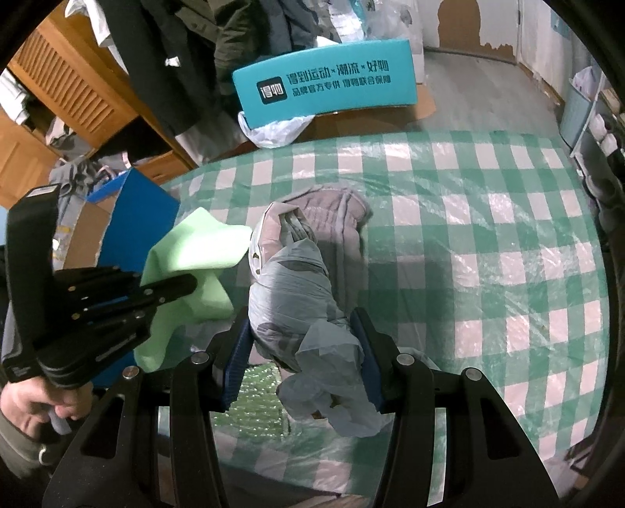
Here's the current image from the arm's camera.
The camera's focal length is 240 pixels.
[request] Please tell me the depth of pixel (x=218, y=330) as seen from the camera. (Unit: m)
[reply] The range from the camera to pixel (x=218, y=330) is 0.258 m.
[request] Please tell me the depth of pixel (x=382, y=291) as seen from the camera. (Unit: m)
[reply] The range from the camera to pixel (x=382, y=291) is 0.229 m.
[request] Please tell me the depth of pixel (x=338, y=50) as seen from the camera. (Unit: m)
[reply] The range from the camera to pixel (x=338, y=50) is 0.309 m.
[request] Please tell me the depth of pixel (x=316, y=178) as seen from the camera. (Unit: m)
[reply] The range from the camera to pixel (x=316, y=178) is 0.291 m.
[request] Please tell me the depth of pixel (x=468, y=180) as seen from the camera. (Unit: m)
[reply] The range from the camera to pixel (x=468, y=180) is 0.224 m.
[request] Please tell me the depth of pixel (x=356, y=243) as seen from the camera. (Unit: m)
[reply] The range from the camera to pixel (x=356, y=243) is 0.216 m.
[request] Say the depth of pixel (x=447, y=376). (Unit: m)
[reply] From the viewpoint of this photo, pixel (x=447, y=376) is 0.069 m away.
